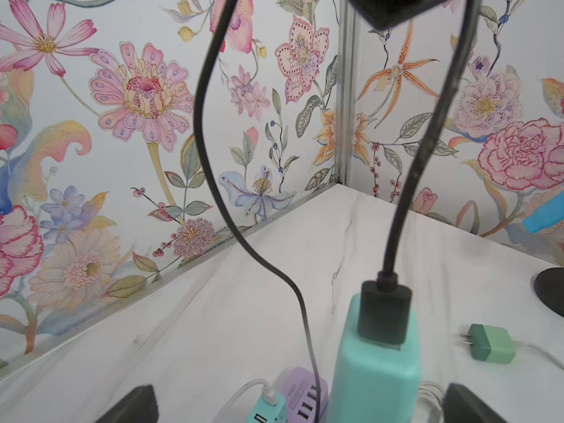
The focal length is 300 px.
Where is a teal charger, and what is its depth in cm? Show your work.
Pixel: (377, 370)
Endpoints: (333, 377), (416, 394)
Apparent size = sqrt((416 - 333)**2 + (394 - 377)**2) = 85 px
Real size ~ 2.6 cm
Depth = focal length * real size / apparent size = 300 * 2.6 / 85 = 9.2 cm
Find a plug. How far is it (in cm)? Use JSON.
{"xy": [268, 416], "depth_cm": 28.5}
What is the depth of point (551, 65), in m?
0.496
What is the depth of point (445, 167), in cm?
68.4
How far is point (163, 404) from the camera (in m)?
0.368
